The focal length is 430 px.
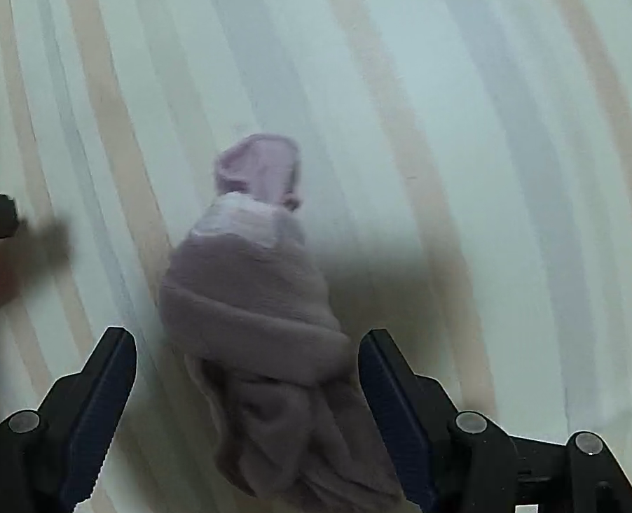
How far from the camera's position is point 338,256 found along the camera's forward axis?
13.9 centimetres

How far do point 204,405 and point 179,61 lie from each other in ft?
0.413

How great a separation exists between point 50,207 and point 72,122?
0.116 feet

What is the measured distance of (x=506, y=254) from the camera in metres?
0.134

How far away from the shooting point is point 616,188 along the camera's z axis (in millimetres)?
126

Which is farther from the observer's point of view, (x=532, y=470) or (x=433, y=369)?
(x=433, y=369)

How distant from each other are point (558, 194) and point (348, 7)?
0.094m

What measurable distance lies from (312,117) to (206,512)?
16.3 cm

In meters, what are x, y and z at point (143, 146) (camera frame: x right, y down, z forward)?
(-0.060, -0.039, 0.140)

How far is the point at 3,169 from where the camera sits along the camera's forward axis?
14.7cm

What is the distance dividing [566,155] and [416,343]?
82 millimetres

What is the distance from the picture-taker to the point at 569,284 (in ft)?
0.435

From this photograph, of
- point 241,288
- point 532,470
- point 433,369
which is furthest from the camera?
point 433,369

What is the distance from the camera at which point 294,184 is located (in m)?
0.137

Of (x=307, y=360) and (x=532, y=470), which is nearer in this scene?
(x=532, y=470)

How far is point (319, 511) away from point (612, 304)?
0.129 metres

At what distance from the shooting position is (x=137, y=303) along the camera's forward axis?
5.81 inches

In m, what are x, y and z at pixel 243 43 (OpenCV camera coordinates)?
(-0.023, -0.072, 0.132)

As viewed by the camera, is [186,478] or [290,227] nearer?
[290,227]

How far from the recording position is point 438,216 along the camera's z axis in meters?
0.134

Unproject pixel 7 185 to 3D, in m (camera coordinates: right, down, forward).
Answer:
(-0.130, -0.029, 0.147)

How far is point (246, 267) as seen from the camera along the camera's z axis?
0.395ft

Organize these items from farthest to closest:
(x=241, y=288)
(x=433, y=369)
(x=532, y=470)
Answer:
(x=433, y=369)
(x=241, y=288)
(x=532, y=470)
